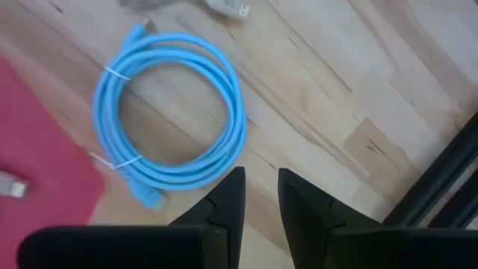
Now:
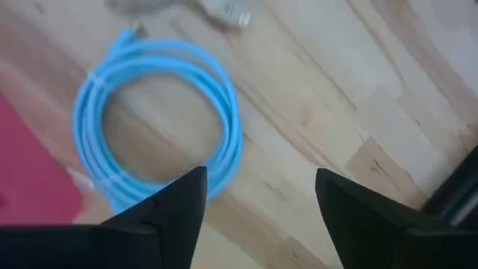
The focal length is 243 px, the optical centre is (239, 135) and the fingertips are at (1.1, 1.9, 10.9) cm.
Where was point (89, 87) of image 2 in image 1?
[107, 78]
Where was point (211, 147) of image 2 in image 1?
[218, 131]
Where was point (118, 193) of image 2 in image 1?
[136, 175]
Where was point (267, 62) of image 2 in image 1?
[267, 50]
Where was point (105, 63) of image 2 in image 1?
[119, 56]
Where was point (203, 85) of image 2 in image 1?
[209, 74]
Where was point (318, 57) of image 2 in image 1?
[314, 44]
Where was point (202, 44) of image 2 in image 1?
[206, 36]
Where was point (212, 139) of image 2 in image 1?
[218, 123]
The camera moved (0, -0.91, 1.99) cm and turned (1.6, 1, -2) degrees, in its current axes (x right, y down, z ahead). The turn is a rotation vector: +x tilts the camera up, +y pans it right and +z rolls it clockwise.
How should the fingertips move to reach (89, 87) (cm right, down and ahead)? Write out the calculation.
Same point in image 1: (107, 78)
Lens distortion: small
Corrected for the turn = (107, 78) rotated by (-1.6, -1, 2) degrees = (104, 80)
Disparity in x = 104 - 89 = 15 px
Pixels from centre = 104 - 239 = -135 px
Depth = (focal length * move right - pixels from centre * move ahead) / disparity = (243 * 0 - (-135) * 1.99) / 15 = (0 - (-268.65)) / 15 = 268.65 / 15 = 17.9 cm
Right of the camera = (x - centre x) * depth / focal length = (89 - 239) * 17.9 / 243 = -11.0 cm
Down from the camera = (y - centre y) * depth / focal length = (87 - 135) * 17.9 / 243 = -3.5 cm
Offset = (right, down, depth) - fingertips = (-11.0, -3.5, 17.9) - (1.1, 1.9, 10.9) = (-12.1, -5.4, 7.0) cm
Is that point where the fingertips would close? no
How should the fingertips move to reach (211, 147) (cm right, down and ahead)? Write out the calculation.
Same point in image 1: (218, 131)
Lens distortion: small
Corrected for the turn = (218, 131) rotated by (-1.6, -1, 2) degrees = (214, 137)
Disparity in y = 137 - 147 = -10 px
Pixels from centre = 137 - 135 = 2 px
Depth = (focal length * move down - pixels from centre * move ahead) / disparity = (243 * (-0.91) - 2 * 1.99) / (-10) = (-221.13 - 3.98) / (-10) = -225.11 / (-10) = 22.5 cm
Right of the camera = (x - centre x) * depth / focal length = (211 - 239) * 22.5 / 243 = -2.6 cm
Down from the camera = (y - centre y) * depth / focal length = (147 - 135) * 22.5 / 243 = 1.1 cm
Offset = (right, down, depth) - fingertips = (-2.6, 1.1, 22.5) - (1.1, 1.9, 10.9) = (-3.7, -0.8, 11.6) cm
Is that point where the fingertips would close? no
